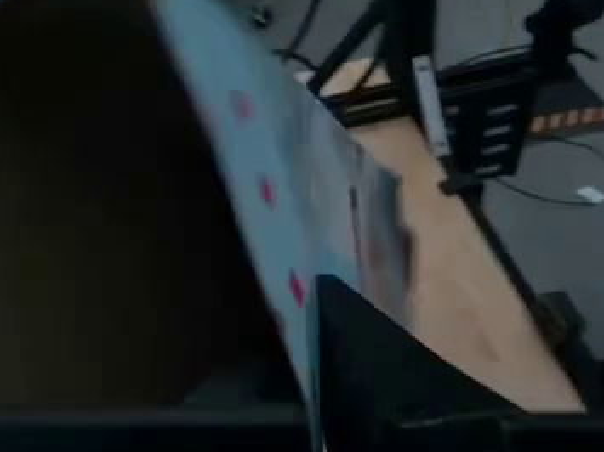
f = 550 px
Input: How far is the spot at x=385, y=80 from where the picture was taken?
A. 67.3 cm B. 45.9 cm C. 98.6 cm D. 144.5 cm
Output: C.
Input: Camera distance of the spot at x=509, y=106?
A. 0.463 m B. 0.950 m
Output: B.
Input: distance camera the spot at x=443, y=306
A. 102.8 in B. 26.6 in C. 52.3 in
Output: B.
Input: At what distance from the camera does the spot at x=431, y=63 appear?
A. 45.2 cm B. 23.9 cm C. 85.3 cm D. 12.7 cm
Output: C.
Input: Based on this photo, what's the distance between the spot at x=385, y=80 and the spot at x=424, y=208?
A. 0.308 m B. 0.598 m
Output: A.
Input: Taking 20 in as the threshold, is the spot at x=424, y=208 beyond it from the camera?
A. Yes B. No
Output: A.
